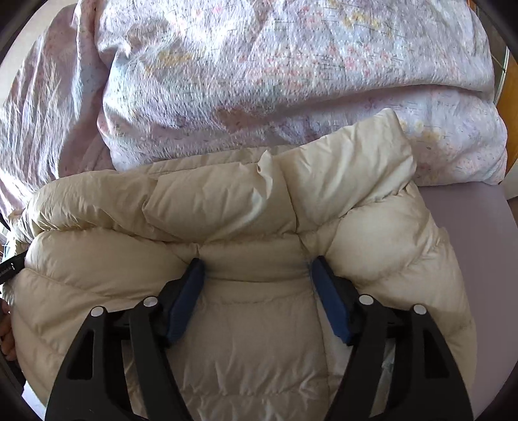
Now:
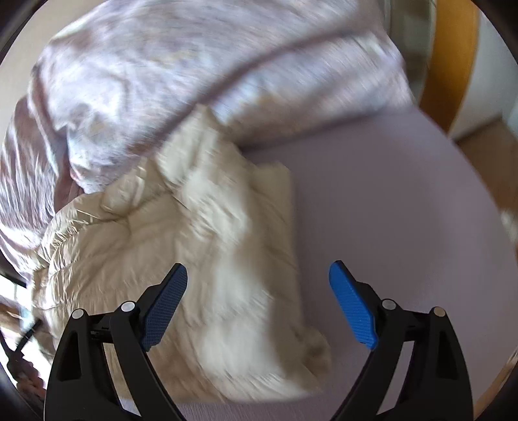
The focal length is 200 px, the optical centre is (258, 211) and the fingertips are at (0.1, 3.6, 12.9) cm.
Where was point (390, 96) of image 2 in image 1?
[495, 172]
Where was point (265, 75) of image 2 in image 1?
[432, 104]
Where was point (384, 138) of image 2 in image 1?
[481, 209]
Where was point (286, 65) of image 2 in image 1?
[451, 103]
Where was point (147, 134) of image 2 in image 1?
[266, 99]
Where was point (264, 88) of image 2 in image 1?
[428, 117]
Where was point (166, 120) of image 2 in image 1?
[309, 92]
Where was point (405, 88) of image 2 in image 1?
[505, 169]
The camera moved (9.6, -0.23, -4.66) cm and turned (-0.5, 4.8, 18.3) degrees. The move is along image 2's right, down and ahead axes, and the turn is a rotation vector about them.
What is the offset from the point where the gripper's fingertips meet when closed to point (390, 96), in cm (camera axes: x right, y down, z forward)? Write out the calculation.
In image 1: (495, 172)
Lens distortion: too large to triangulate
Depth: about 17.0 cm
Right of the camera: about 15.8 cm
Down from the camera: about -13.6 cm
From the fingertips = (right, down, depth) - fingertips = (15.8, -13.6, 17.0) - (0.1, 3.6, 12.9) = (15.7, -17.2, 4.1) cm
Between the fingers? no
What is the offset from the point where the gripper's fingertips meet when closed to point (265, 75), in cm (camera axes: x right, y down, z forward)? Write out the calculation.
In image 1: (432, 104)
Lens distortion: too large to triangulate
Depth: about 15.7 cm
Right of the camera: about 0.7 cm
Down from the camera: about -12.7 cm
From the fingertips = (right, down, depth) - fingertips = (0.7, -12.7, 15.7) - (0.1, 3.6, 12.9) = (0.6, -16.3, 2.8) cm
Between the fingers? no
